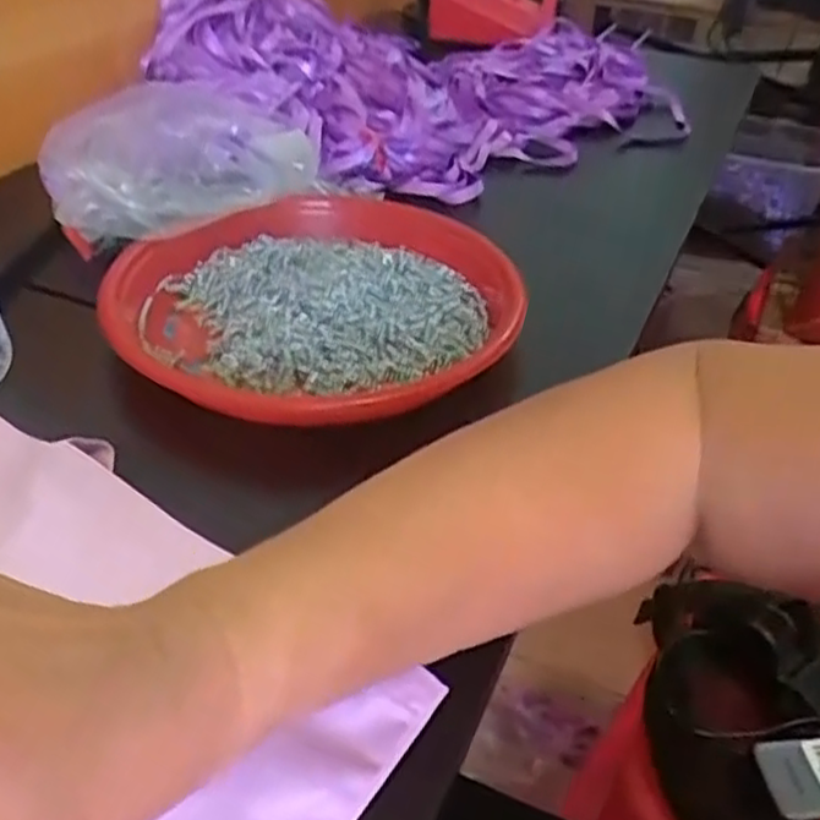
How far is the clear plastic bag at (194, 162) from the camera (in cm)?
57.9
